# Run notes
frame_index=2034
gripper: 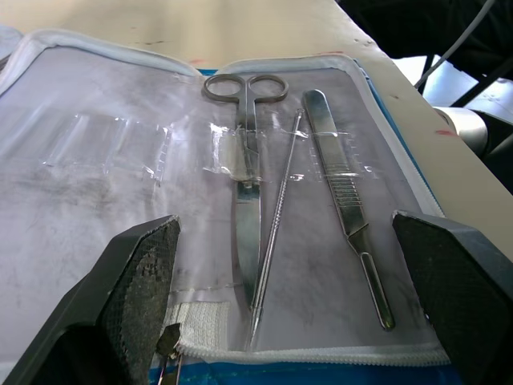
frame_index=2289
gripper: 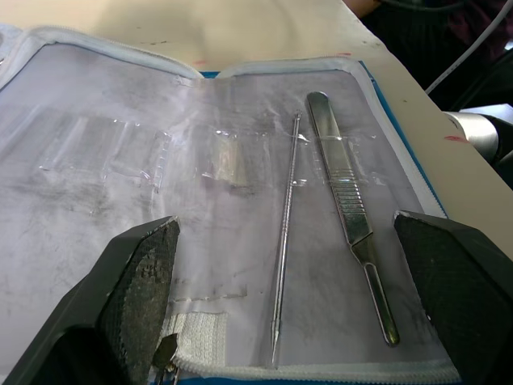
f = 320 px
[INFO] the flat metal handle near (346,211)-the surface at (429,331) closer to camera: The surface at (429,331)
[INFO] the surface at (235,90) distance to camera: 159 mm
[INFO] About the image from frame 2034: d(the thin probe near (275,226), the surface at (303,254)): 13 mm
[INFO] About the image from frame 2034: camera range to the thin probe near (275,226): 103 mm
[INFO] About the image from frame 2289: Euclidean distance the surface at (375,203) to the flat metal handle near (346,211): 11 mm
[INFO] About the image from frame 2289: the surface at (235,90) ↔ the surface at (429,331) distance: 129 mm
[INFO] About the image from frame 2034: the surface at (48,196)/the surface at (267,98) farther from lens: The surface at (267,98)
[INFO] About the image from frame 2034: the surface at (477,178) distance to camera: 122 mm
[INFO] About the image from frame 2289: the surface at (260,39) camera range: 232 mm
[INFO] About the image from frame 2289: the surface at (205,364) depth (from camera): 74 mm
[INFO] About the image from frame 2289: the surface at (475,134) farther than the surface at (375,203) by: 197 mm
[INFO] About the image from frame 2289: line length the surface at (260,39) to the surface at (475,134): 227 mm
